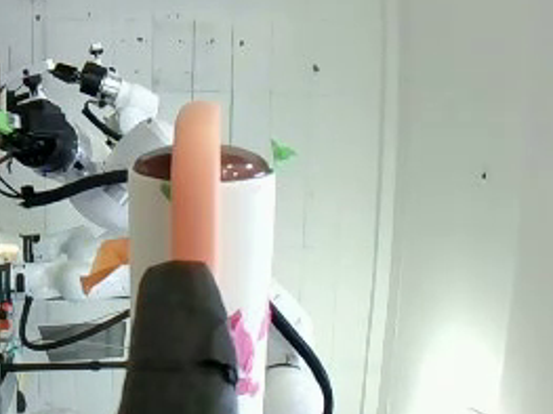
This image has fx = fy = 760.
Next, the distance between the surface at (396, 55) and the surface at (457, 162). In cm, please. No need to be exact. 90
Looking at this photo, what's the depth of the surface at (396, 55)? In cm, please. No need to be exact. 399
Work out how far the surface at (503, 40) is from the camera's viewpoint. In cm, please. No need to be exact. 296
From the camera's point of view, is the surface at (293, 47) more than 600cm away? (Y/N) N
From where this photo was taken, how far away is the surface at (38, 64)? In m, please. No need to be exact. 3.69
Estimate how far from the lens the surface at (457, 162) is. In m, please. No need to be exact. 3.33
